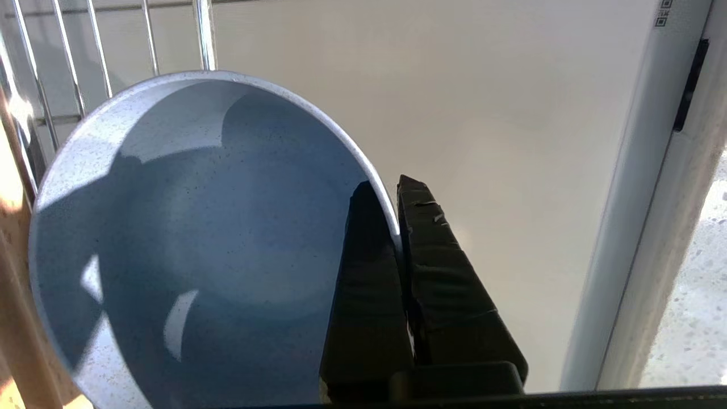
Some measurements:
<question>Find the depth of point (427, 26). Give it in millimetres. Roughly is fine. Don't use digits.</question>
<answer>two hundred twenty-eight millimetres</answer>
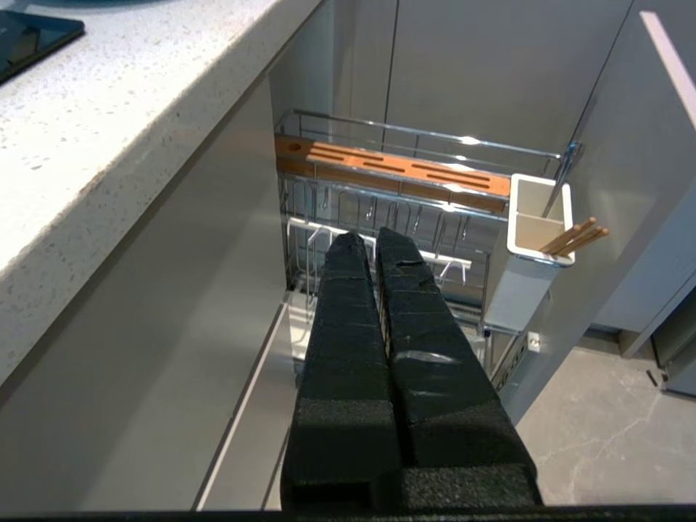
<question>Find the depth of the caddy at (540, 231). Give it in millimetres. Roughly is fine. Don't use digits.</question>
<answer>five hundred ninety-seven millimetres</answer>
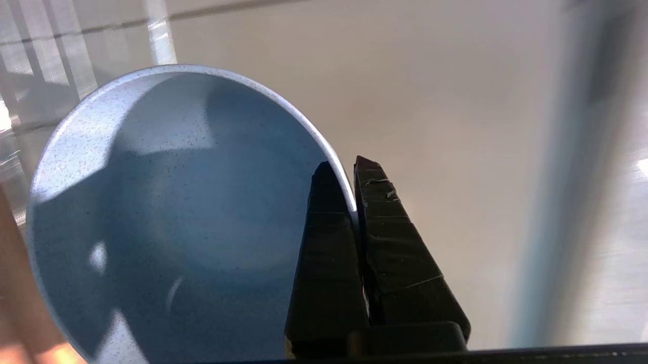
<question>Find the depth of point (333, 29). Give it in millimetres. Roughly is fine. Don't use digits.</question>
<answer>two hundred forty-one millimetres</answer>
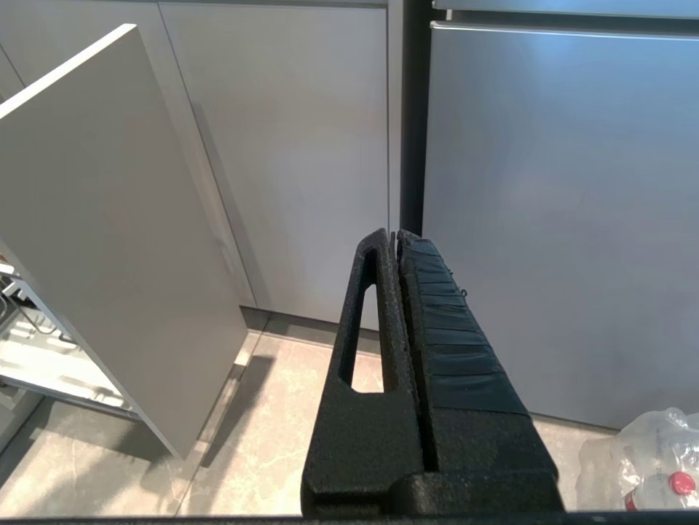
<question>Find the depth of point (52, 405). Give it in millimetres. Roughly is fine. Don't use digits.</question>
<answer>one thousand thirty-three millimetres</answer>
